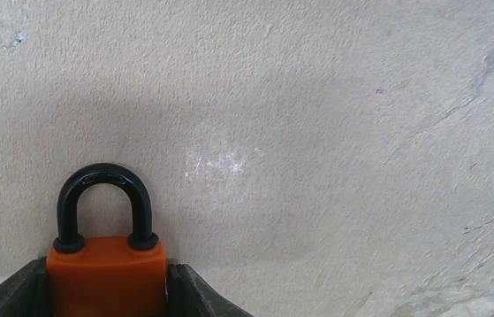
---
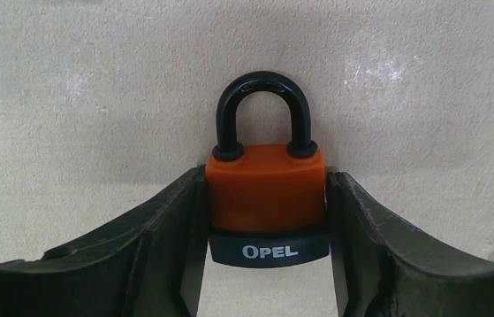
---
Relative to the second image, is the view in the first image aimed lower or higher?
higher

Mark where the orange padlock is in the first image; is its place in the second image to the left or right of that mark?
right

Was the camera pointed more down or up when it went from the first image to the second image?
down

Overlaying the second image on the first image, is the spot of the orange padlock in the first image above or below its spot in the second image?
below

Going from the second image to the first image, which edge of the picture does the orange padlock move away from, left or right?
right

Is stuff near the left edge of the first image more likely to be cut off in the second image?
no

